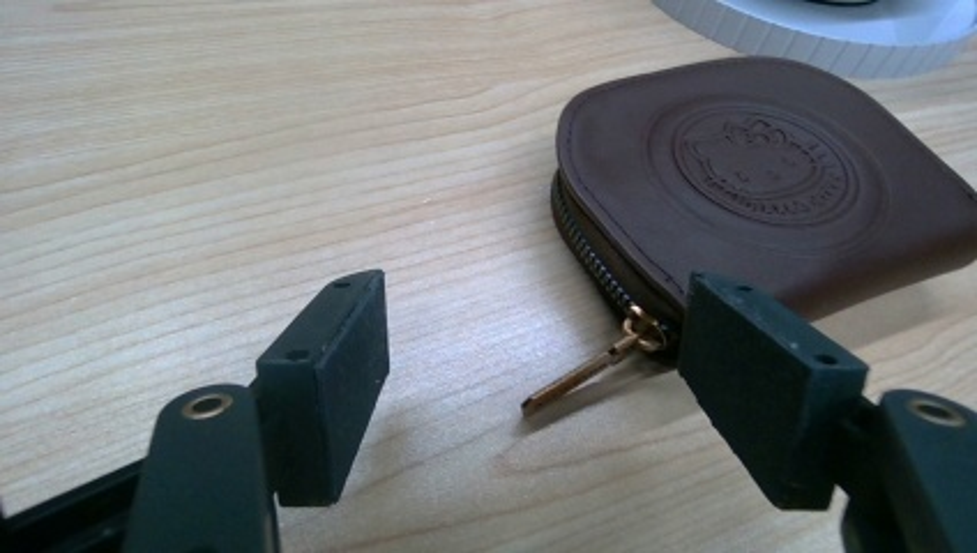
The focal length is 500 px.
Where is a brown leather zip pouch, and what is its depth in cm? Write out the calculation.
Location: (745, 173)
Opposite edges: (563, 233), (929, 151)
Apparent size = √((929 − 563)² + (233 − 151)²) = 375 px
Real size ≈ 10.8 cm
Depth = focal length × real size ÷ apparent size = 500 × 10.8 ÷ 375 = 14.4 cm
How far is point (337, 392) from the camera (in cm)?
7.2
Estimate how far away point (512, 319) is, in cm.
13.2
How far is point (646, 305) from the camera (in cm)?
11.8
